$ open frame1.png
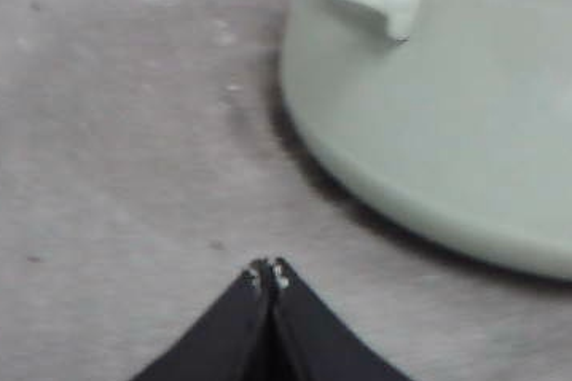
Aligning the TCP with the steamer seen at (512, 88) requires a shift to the right.
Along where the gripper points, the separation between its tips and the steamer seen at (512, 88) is twelve centimetres.
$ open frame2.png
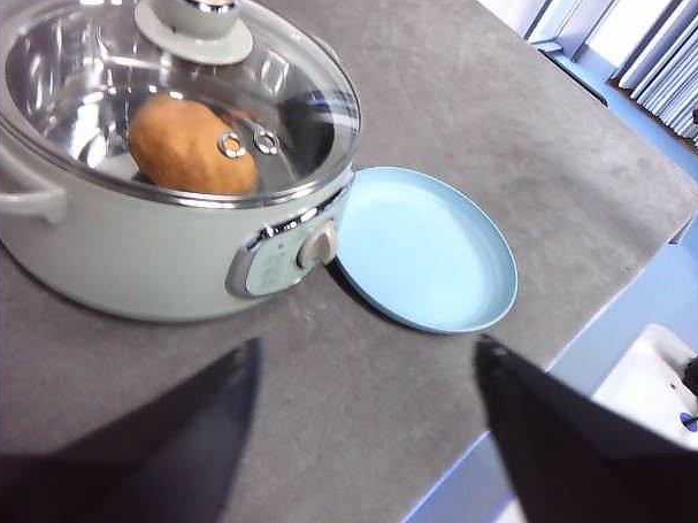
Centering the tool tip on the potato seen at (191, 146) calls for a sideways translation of twelve centimetres left.
